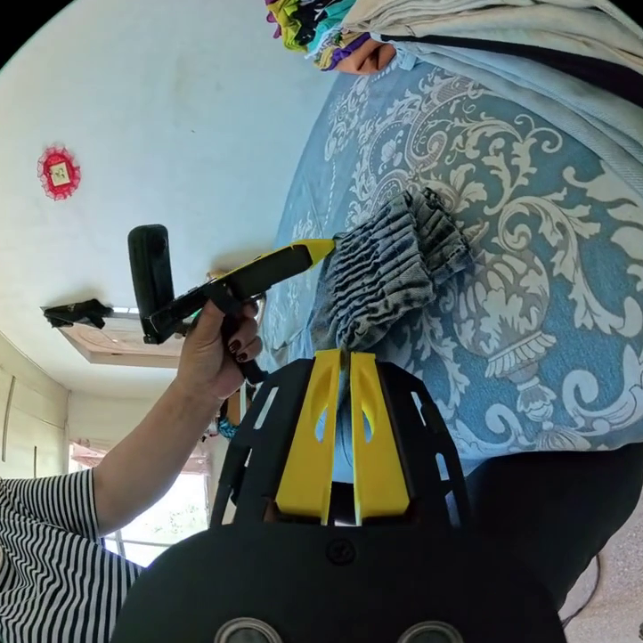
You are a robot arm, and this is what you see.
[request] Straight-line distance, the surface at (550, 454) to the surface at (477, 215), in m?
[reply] 0.178 meters
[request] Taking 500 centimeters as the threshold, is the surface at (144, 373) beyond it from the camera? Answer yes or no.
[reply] No
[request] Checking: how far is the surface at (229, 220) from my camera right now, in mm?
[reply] 1160 millimeters
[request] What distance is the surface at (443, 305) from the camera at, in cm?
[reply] 19.3 centimeters
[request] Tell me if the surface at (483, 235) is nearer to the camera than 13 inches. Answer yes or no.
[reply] Yes
